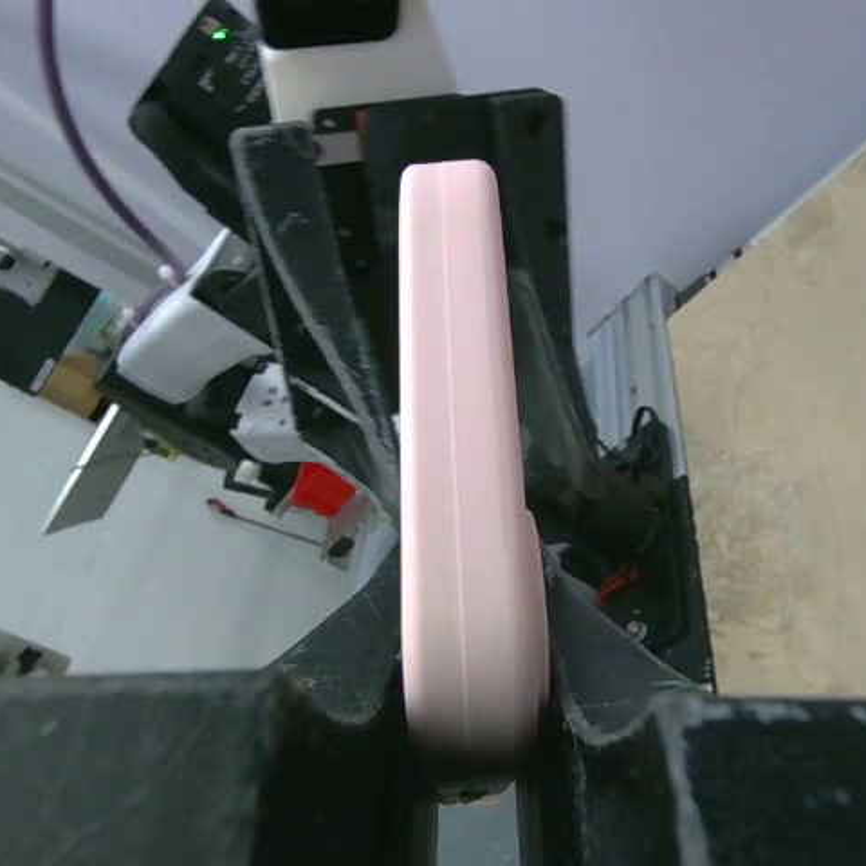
**Question:** narrower than 2.5 centimetres, the pink phone case at (473, 581)?
**Answer:** yes

**Question:** What's the distance from my viewpoint to the pink phone case at (473, 581)? Don't use digits.
**Answer:** seven centimetres

